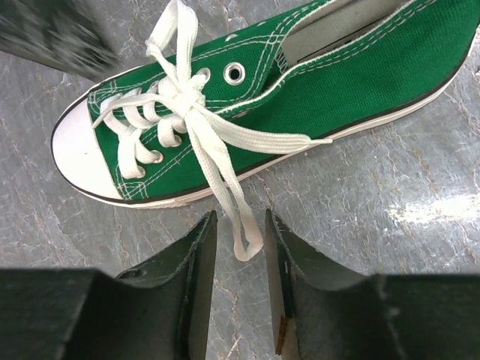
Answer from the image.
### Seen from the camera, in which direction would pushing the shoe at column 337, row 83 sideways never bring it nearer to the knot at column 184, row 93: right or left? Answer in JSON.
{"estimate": "right"}

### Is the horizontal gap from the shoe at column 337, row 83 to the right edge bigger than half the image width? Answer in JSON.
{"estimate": "no"}

